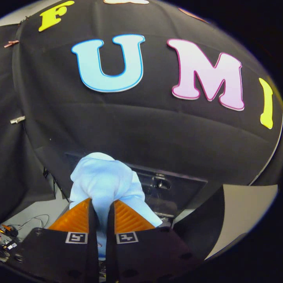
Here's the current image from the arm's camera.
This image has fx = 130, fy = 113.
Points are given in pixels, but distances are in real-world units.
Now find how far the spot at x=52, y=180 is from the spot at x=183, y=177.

131.4cm

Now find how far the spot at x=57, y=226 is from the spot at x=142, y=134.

53.9cm

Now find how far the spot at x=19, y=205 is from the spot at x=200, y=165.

166.8cm

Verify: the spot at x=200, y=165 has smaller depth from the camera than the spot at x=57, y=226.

no

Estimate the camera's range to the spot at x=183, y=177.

27.5cm

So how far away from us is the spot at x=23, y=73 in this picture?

43.7cm

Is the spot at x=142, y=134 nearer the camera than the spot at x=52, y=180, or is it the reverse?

the spot at x=142, y=134

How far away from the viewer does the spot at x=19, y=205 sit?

71.1cm

